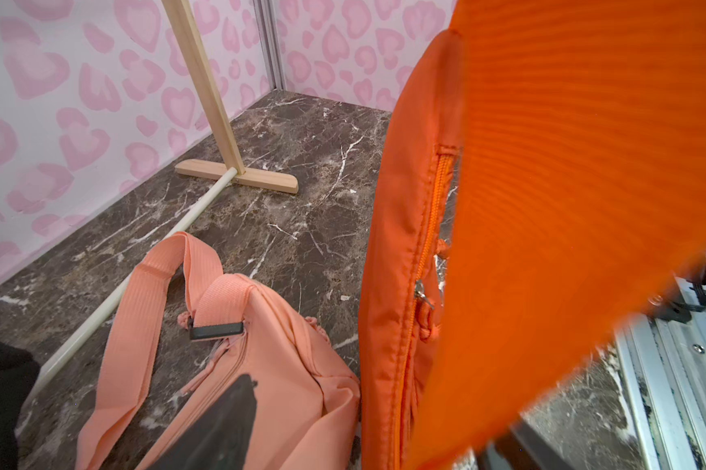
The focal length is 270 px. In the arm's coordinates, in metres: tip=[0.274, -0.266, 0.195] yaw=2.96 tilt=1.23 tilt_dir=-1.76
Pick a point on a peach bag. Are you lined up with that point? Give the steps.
Peach bag: pixel (263, 361)
Where the gripper would land, going straight down: (356, 459)
Gap right in the picture ≈ -0.086 m
Gap up in the picture ≈ 0.064 m
Picture right, in the arm's axes = (cos(yaw), sin(yaw)) = (cos(2.96), sin(2.96)) = (-0.984, 0.181)
Picture up, in the arm's axes = (-sin(yaw), cos(yaw)) = (-0.181, -0.984)
Move = gap right × picture right + gap up × picture up = -0.086 × (-0.984, 0.181) + 0.064 × (-0.181, -0.984) = (0.073, -0.079) m
Target = tip + move = (0.274, -0.266) + (0.073, -0.079) = (0.347, -0.345) m
Length of the move = √(0.073² + (-0.079)²) = 0.108 m
Lined up (within 0.02 m)? 0.108 ≥ 0.02, so no
